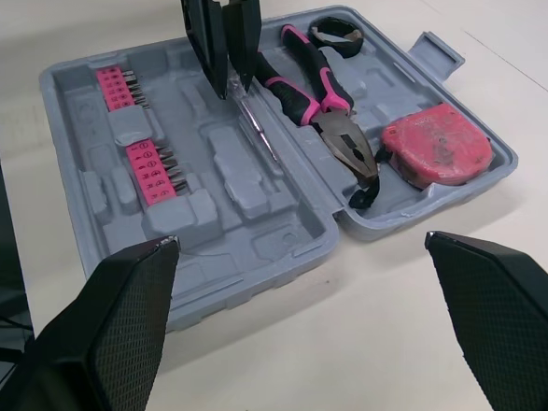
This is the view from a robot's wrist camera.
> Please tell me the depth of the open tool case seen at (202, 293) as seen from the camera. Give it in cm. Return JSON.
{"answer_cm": 16.1}
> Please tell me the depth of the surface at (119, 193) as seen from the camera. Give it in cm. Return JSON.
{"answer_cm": 19.2}
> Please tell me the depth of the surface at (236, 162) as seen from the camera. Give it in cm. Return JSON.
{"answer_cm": 20.7}
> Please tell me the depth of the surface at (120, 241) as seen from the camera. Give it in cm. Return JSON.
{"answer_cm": 18.1}
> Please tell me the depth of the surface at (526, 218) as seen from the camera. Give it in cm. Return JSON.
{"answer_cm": 21.9}
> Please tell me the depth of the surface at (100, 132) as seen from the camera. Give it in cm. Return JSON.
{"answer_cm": 22.1}
